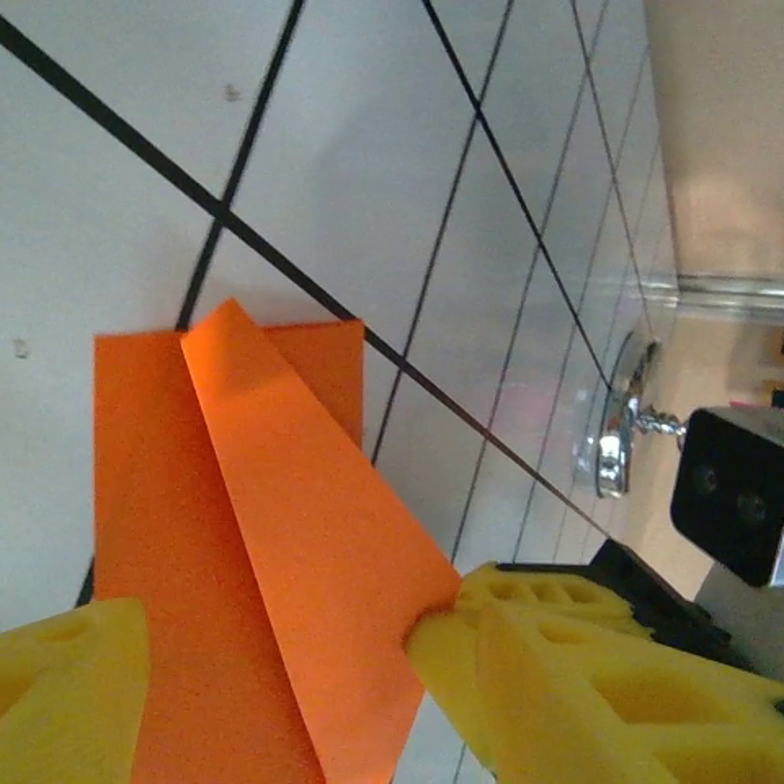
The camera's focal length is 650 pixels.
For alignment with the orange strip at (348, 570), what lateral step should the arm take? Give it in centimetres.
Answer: Right 1.0 centimetres.
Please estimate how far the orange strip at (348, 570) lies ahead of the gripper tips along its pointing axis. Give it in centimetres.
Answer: 5.8 centimetres.
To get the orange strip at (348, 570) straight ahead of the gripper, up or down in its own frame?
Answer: Down.
